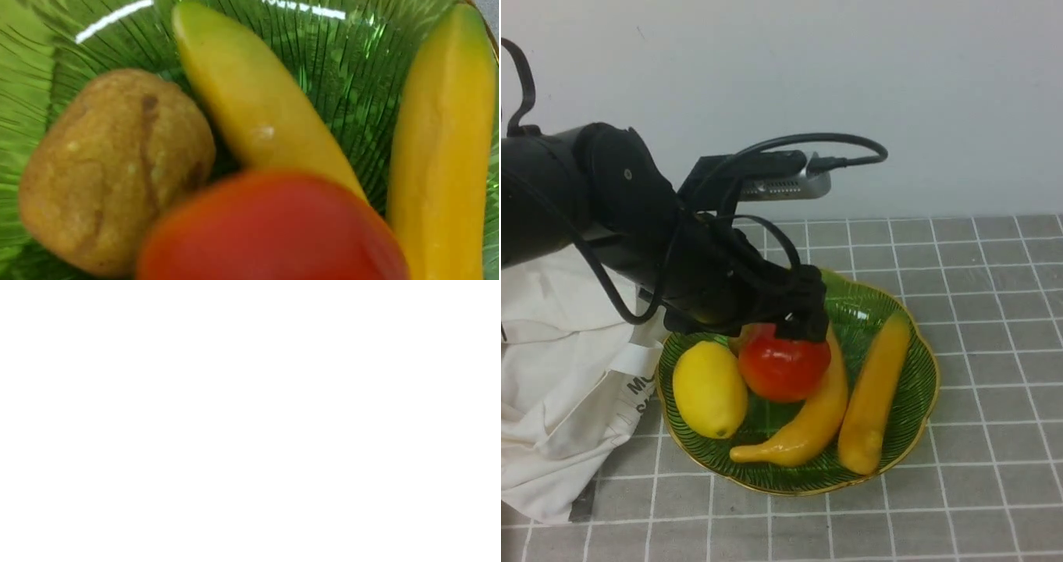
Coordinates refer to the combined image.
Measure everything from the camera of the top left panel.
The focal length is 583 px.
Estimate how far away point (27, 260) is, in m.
0.20
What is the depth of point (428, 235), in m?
0.21
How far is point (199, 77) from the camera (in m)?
0.20
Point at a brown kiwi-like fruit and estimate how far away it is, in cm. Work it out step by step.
Location: (108, 167)
Edges: (49, 250), (181, 90)
Size in the image = √((181 - 49)² + (250 - 90)²) = 207 px
Physical size ≈ 6.2 cm
Distance from the camera = focal length × physical size / size in the image = 583 × 6.2 / 207 = 17.5 cm
